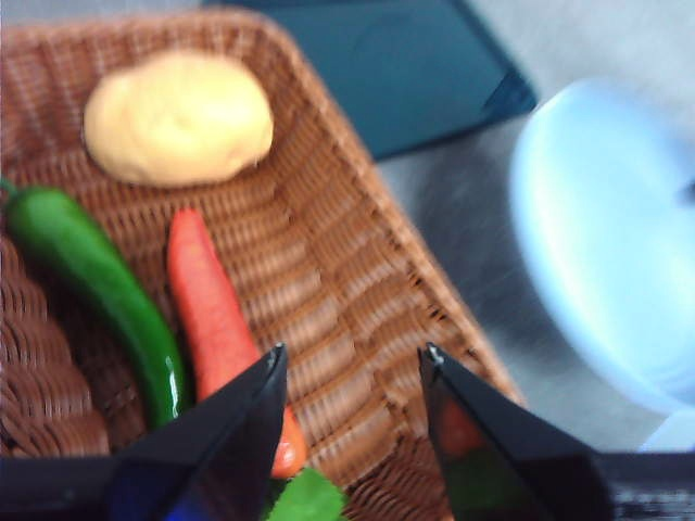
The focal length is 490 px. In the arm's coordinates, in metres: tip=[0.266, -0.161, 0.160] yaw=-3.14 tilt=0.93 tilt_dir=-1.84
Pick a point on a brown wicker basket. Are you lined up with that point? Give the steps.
Brown wicker basket: at (337, 279)
Spot straight below the gripper: (260, 461)
Error right in the picture: about 0.033 m
Error up in the picture: about 0.098 m
Picture right, in the arm's axes = (cos(yaw), sin(yaw)) = (cos(-3.14), sin(-3.14)) = (-1.000, -0.002)
Picture up, in the arm's axes = (-sin(yaw), cos(yaw)) = (0.002, -1.000)
Move = error right * picture right + error up * picture up = 0.033 * (-1.000, -0.002) + 0.098 * (0.002, -1.000) = (-0.033, -0.098) m
Target = tip + move = (0.266, -0.161) + (-0.033, -0.098) = (0.233, -0.259) m
Distance to move = sqrt((-0.033)^2 + (-0.098)^2) = 0.103 m
Lined up (within 0.02 m)? 0.103 >= 0.02, so no
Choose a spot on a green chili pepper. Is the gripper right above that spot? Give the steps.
Green chili pepper: at (51, 228)
Spot straight below the gripper: (260, 461)
Error right in the picture: about -0.107 m
Error up in the picture: about 0.086 m
Picture right, in the arm's axes = (cos(yaw), sin(yaw)) = (cos(-3.14), sin(-3.14)) = (-1.000, -0.002)
Picture up, in the arm's axes = (-sin(yaw), cos(yaw)) = (0.002, -1.000)
Move = error right * picture right + error up * picture up = -0.107 * (-1.000, -0.002) + 0.086 * (0.002, -1.000) = (0.107, -0.086) m
Target = tip + move = (0.266, -0.161) + (0.107, -0.086) = (0.373, -0.247) m
Distance to move = sqrt(0.107^2 + (-0.086)^2) = 0.137 m
Lined up (within 0.02 m)? 0.137 >= 0.02, so no
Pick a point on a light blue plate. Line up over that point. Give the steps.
Light blue plate: at (602, 168)
Spot straight below the gripper: (260, 461)
Error right in the picture: about 0.240 m
Error up in the picture: about 0.219 m
Picture right, in the arm's axes = (cos(yaw), sin(yaw)) = (cos(-3.14), sin(-3.14)) = (-1.000, -0.002)
Picture up, in the arm's axes = (-sin(yaw), cos(yaw)) = (0.002, -1.000)
Move = error right * picture right + error up * picture up = 0.240 * (-1.000, -0.002) + 0.219 * (0.002, -1.000) = (-0.240, -0.219) m
Target = tip + move = (0.266, -0.161) + (-0.240, -0.219) = (0.026, -0.380) m
Distance to move = sqrt((-0.240)^2 + (-0.219)^2) = 0.325 m
Lined up before the move (within 0.02 m)? 0.325 >= 0.02, so no
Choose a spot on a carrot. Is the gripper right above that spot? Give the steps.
Carrot: at (220, 342)
Spot straight below the gripper: (260, 461)
Error right in the picture: about -0.028 m
Error up in the picture: about 0.043 m
Picture right, in the arm's axes = (cos(yaw), sin(yaw)) = (cos(-3.14), sin(-3.14)) = (-1.000, -0.002)
Picture up, in the arm's axes = (-sin(yaw), cos(yaw)) = (0.002, -1.000)
Move = error right * picture right + error up * picture up = -0.028 * (-1.000, -0.002) + 0.043 * (0.002, -1.000) = (0.028, -0.043) m
Target = tip + move = (0.266, -0.161) + (0.028, -0.043) = (0.294, -0.204) m
Distance to move = sqrt(0.028^2 + (-0.043)^2) = 0.051 m
Lined up (within 0.02 m)? 0.051 >= 0.02, so no
